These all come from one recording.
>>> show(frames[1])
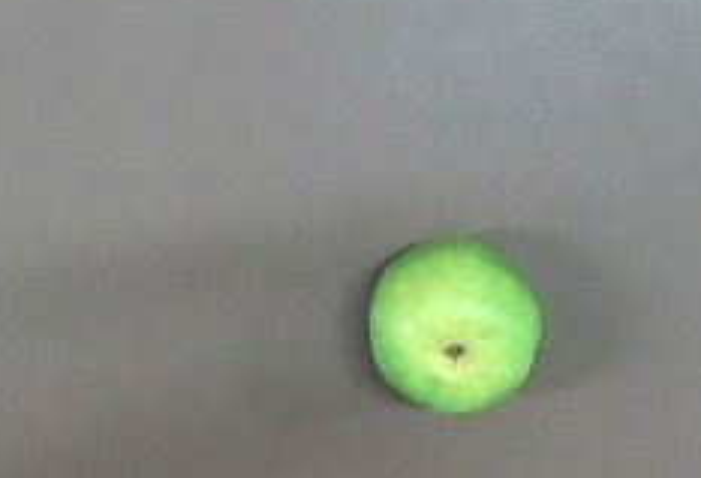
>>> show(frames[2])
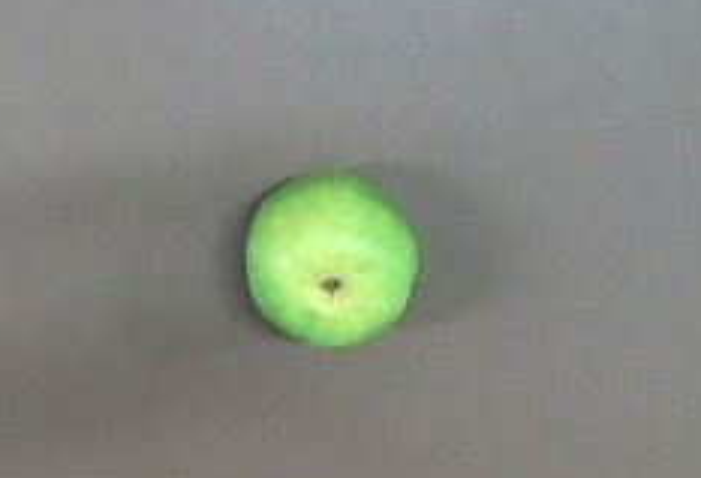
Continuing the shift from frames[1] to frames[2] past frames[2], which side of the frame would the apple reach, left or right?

Left.

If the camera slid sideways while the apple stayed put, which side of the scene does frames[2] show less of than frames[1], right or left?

Left.

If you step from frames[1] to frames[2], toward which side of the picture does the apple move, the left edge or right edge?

Left edge.

